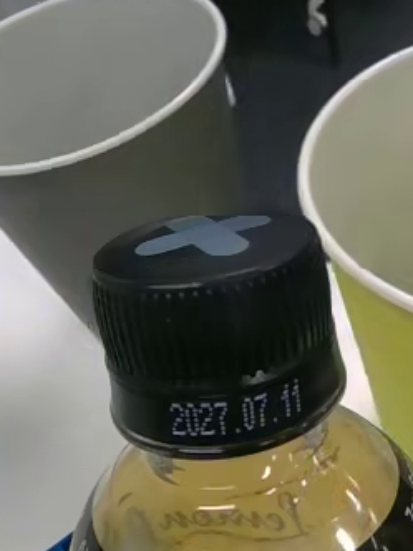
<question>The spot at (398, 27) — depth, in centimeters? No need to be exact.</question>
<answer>214cm</answer>
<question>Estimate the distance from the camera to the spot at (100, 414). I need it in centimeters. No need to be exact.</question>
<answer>53cm</answer>
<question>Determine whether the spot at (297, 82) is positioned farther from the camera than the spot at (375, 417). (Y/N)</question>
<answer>Y</answer>
